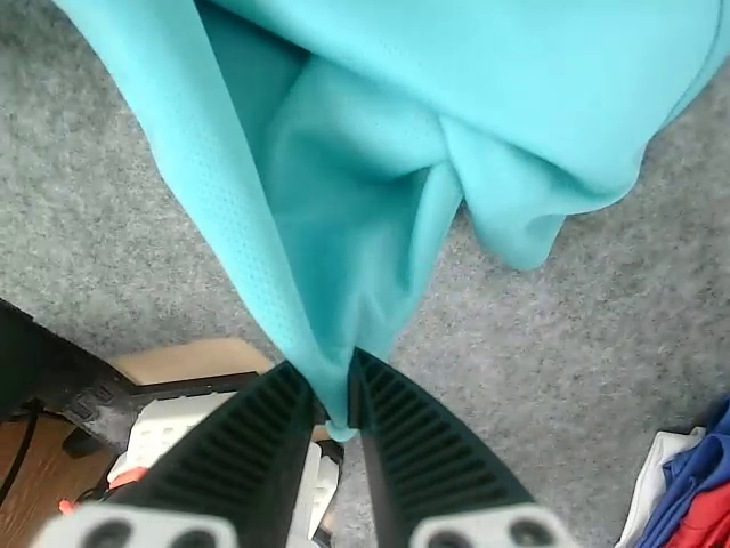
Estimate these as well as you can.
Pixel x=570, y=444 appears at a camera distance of 10.0 in.
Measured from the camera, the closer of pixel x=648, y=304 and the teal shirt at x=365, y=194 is the teal shirt at x=365, y=194.
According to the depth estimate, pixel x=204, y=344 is 9.2 in from the camera.
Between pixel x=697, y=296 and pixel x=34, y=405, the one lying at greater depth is pixel x=34, y=405.
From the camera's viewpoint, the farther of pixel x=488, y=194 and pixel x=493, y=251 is pixel x=493, y=251.
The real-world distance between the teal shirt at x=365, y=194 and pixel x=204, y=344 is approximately 4.4 in.
